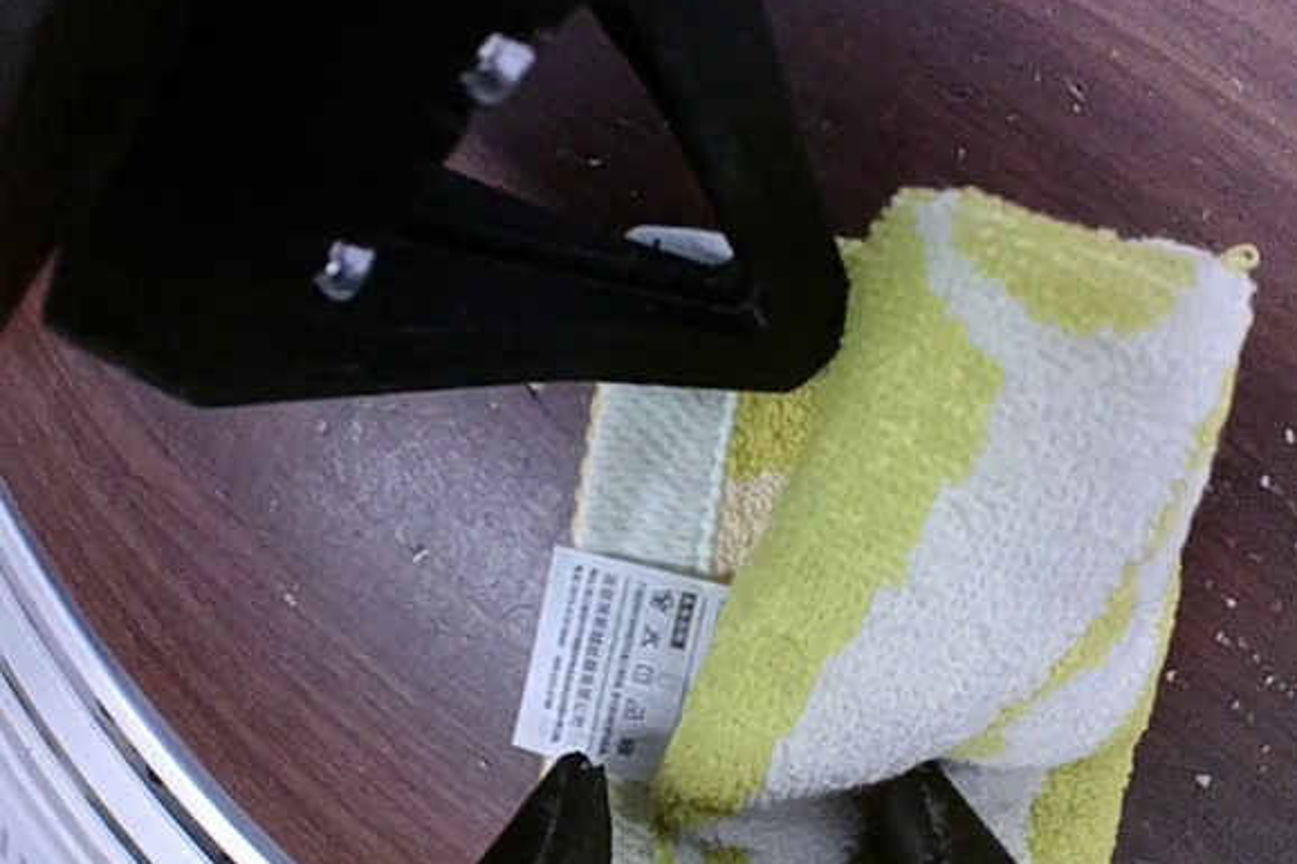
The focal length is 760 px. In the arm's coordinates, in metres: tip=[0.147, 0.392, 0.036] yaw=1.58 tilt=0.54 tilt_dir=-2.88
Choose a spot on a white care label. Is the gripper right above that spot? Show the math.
White care label: at (620, 656)
Going straight down, the gripper lands at: (741, 788)
Gap right in the image ≈ -0.021 m
Gap up in the image ≈ 0.013 m
Image right, in the arm's axes = (cos(yaw), sin(yaw)) = (cos(1.58), sin(1.58)) = (-0.009, 1.000)
Image up, in the arm's axes = (-sin(yaw), cos(yaw)) = (-1.000, -0.009)
Move = gap right × image right + gap up × image up = -0.021 × (-0.009, 1.000) + 0.013 × (-1.000, -0.009) = (-0.013, -0.021) m
New position = tip + move = (0.147, 0.392) + (-0.013, -0.021) = (0.134, 0.371) m
Length of the move = √((-0.013)² + (-0.021)²) = 0.025 m
Lined up (within 0.02 m)? 0.025 ≥ 0.02, so no
